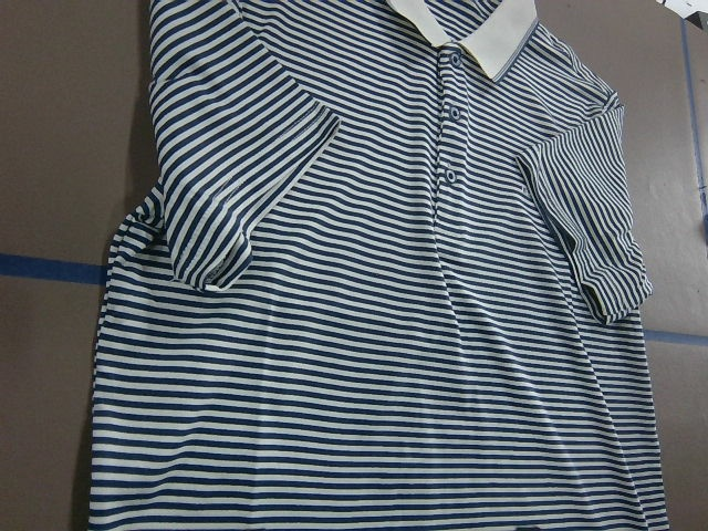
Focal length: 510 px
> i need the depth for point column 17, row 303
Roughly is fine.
9 in
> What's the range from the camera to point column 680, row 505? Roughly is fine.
18 in
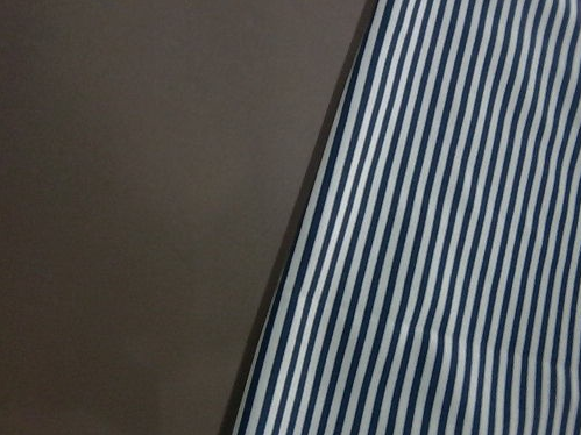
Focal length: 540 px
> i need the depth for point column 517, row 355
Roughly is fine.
10 in
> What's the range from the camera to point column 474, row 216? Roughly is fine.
10 in
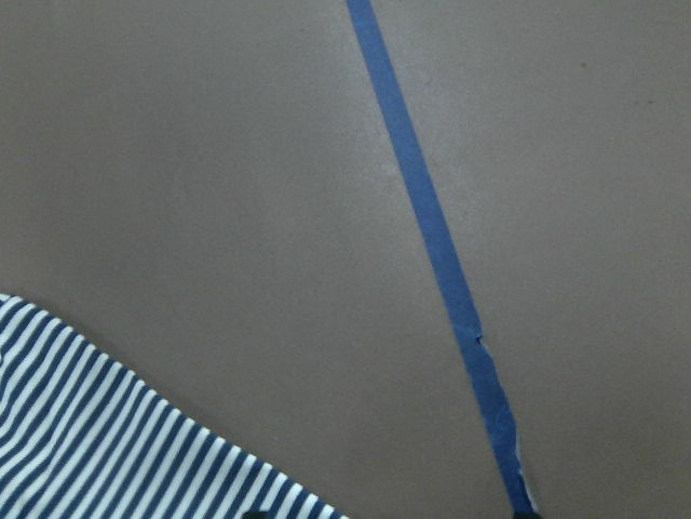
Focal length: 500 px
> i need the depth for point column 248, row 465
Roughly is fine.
7 in
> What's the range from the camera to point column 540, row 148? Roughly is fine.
8 in
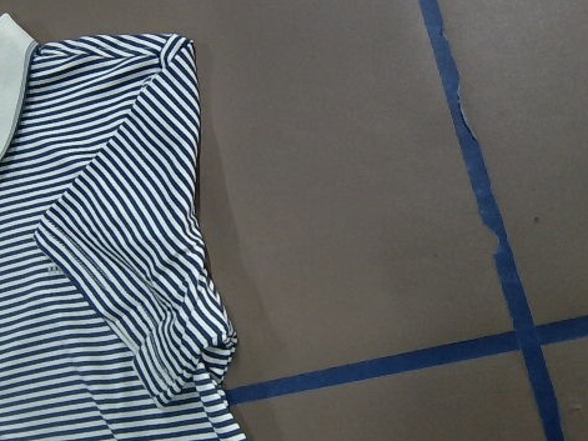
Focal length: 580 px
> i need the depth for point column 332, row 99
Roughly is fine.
14 in
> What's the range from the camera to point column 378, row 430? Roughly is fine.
13 in
